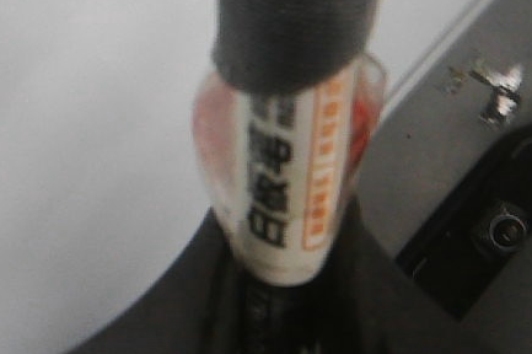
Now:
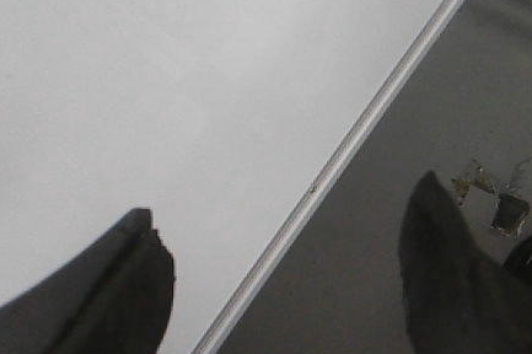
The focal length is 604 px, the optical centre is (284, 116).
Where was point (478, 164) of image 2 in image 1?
[478, 53]
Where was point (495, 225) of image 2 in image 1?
[484, 116]
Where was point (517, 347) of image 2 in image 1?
on the gripper
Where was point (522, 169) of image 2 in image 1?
[522, 62]
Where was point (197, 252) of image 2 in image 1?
hidden
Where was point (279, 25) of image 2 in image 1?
out of view
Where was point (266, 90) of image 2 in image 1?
hidden
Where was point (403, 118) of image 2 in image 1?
hidden
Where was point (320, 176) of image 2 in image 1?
hidden
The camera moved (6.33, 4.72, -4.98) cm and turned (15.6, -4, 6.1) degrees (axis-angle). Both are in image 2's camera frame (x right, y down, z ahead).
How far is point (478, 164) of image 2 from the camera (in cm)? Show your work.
In image 1: (478, 53)
Lens distortion: small
Without the rotation = (478, 53) rotated by (-15.6, 4, -6.1) degrees = (528, 196)
Shift in x = 528 − 478 = 50 px
Pixels from centre = 528 − 284 = 244 px
Depth = (focal length × move right − pixels from centre × move ahead) / shift = (604 × 6.33 − 244 × (-4.98)) / 50 = (3823.32 − (-1215.12)) / 50 = 5038.44 / 50 = 100.8 cm
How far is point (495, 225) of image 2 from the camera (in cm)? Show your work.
In image 1: (484, 116)
Lens distortion: small
Without the rotation = (484, 116) rotated by (-15.6, 4, -6.1) degrees = (548, 261)
Shift in x = 548 − 495 = 53 px
Pixels from centre = 548 − 284 = 264 px
Depth = (focal length × move right − pixels from centre × move ahead) / shift = (604 × 6.33 − 264 × (-4.98)) / 53 = (3823.32 − (-1314.72)) / 53 = 5138.04 / 53 = 96.9 cm
